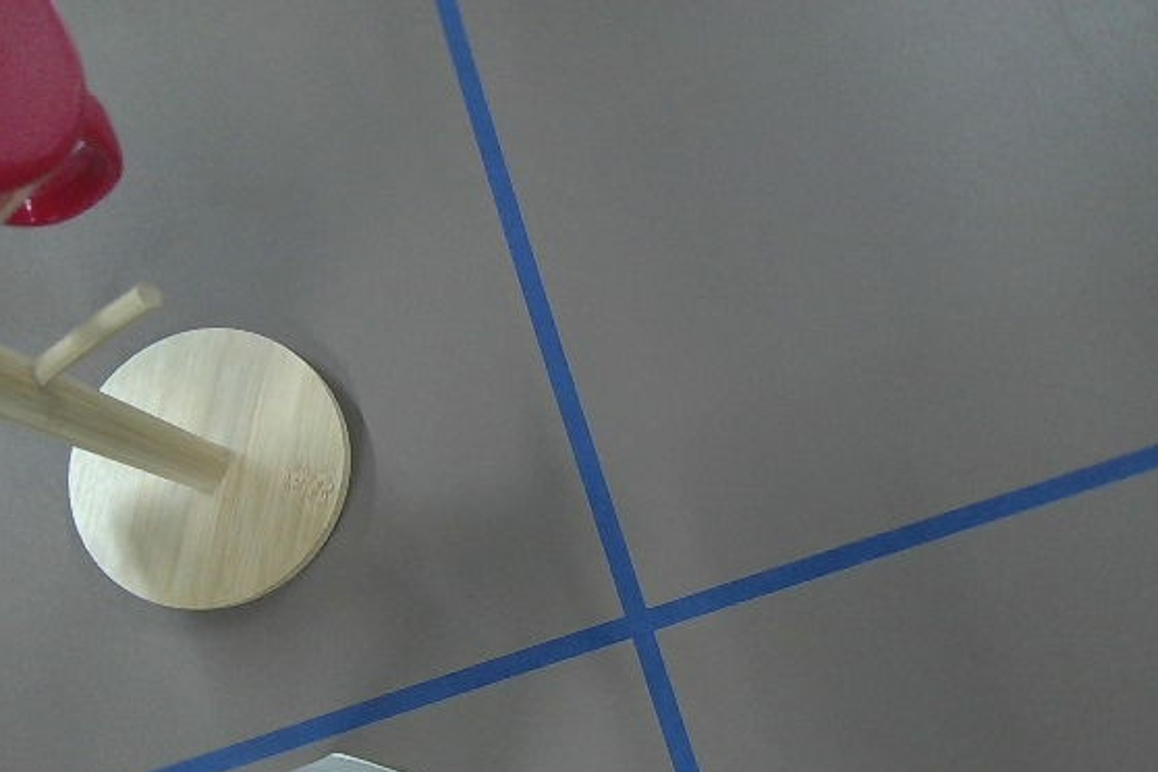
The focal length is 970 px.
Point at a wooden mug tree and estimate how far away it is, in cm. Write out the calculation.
Pixel: (210, 457)
Opposite edges: (70, 501), (269, 338)
Span in pixels = sqrt((269 - 70)**2 + (501 - 338)**2) = 257 px
Physical span ~ 11.5 cm
Distance = focal length * physical span / span in pixels = 970 * 11.5 / 257 = 43.4 cm
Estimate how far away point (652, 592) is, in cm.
42.3
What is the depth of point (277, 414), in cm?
43.2
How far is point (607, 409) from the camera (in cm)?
43.6
